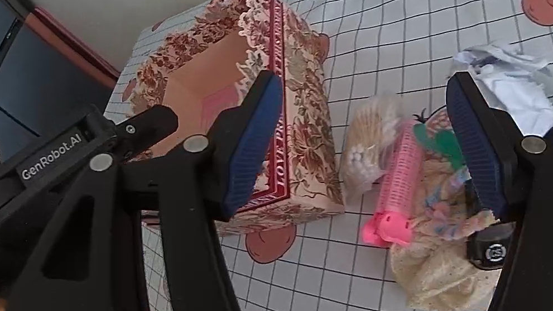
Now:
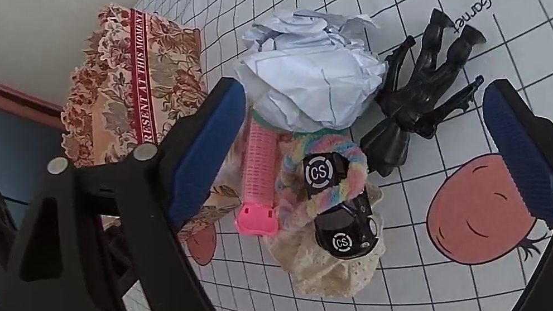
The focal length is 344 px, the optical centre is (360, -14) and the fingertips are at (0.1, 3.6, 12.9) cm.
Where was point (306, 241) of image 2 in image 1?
[445, 253]
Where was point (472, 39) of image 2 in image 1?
out of view
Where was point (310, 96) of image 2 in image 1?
[526, 119]
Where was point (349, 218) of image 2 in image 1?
[509, 230]
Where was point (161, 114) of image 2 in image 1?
[293, 107]
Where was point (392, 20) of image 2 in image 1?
out of view
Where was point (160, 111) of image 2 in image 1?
[293, 104]
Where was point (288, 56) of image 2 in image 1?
[515, 81]
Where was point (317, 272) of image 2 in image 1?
[447, 284]
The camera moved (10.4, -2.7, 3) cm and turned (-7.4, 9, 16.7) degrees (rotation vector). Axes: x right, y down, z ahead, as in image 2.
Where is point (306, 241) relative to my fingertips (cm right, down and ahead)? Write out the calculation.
Match in image 1: (445, 253)
Lens distortion: too large to triangulate
Depth by eye ≈ 16.9 cm
Right of the camera ≈ -3.4 cm
Down from the camera ≈ 15.9 cm
Offset = (right, down, depth) − fingertips = (-3.4, 15.9, 16.9) − (0.1, 3.6, 12.9) = (-3.5, 12.3, 4.0) cm
If I closed now, would that point be between the fingertips? no
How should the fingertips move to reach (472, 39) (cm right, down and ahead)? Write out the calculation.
Match in image 1: out of view, so can't triangulate
Depth by eye ≈ 17.7 cm
Right of the camera ≈ 6.0 cm
Down from the camera ≈ 2.9 cm
Offset = (right, down, depth) − fingertips = (6.0, 2.9, 17.7) − (0.1, 3.6, 12.9) = (5.9, -0.7, 4.8) cm
If I closed now, would that point be between the fingertips? no
